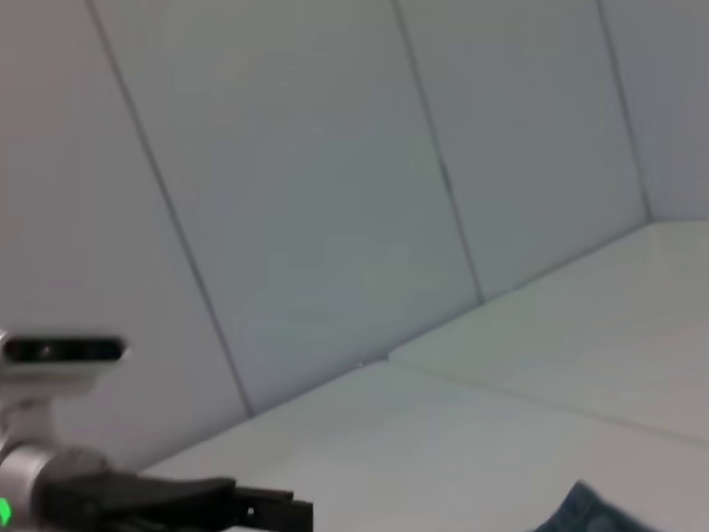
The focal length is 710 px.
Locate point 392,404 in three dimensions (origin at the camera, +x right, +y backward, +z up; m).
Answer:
(0.043, -0.804, -0.157)

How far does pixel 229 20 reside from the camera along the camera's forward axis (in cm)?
88.1

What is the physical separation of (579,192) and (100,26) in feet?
2.400

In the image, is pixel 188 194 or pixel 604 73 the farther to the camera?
pixel 604 73

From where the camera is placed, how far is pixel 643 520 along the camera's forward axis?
0.478 meters

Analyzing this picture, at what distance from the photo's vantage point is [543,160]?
1.099 m

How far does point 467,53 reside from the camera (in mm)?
1031

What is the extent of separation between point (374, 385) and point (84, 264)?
14.49 inches

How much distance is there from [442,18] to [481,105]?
0.134 metres

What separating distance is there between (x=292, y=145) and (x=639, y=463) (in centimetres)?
57.0

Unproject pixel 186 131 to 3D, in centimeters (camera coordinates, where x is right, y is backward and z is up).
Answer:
(-20.1, -86.4, 16.1)

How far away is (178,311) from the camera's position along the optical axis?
0.867 metres

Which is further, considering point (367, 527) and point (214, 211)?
point (214, 211)

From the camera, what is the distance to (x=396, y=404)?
80.0cm

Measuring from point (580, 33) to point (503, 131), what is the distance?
212mm

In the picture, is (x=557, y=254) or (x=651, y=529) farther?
(x=557, y=254)

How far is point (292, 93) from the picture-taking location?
920mm

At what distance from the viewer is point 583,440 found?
23.68 inches

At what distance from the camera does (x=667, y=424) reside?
586 mm

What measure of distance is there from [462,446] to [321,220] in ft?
1.292

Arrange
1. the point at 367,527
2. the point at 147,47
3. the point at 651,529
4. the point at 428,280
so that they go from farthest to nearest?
the point at 428,280 > the point at 147,47 > the point at 367,527 > the point at 651,529

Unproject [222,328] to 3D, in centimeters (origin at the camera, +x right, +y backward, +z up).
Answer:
(-16.4, -89.2, -7.9)

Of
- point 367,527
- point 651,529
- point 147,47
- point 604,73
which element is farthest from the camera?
point 604,73
